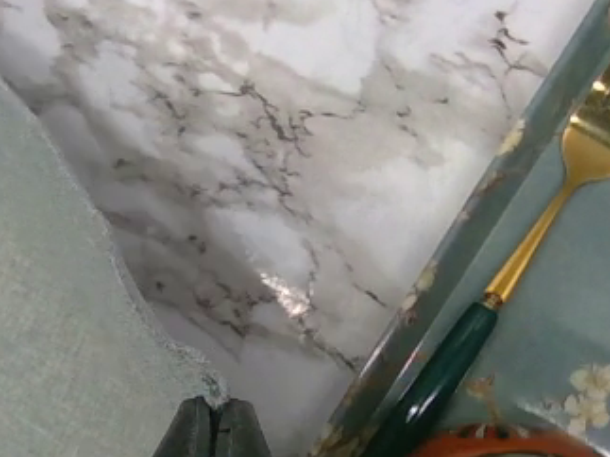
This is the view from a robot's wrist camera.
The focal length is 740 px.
Input: Checking: how far is the surface at (338, 102) from my camera right now? [centimetres] No need to be exact. Return JSON.
Output: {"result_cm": 28}
Input: Camera distance of the surface at (95, 229)? [centimetres] No need to be exact. Return JSON.
Output: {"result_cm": 27}
Input: Where along the depth axis is the surface at (291, 161), counting from the camera? [centimetres] No need to be exact. Return JSON.
Output: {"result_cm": 27}
Input: Give me the range from the camera to the surface at (148, 61). [centimetres] No need to be exact. Return JSON.
Output: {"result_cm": 29}
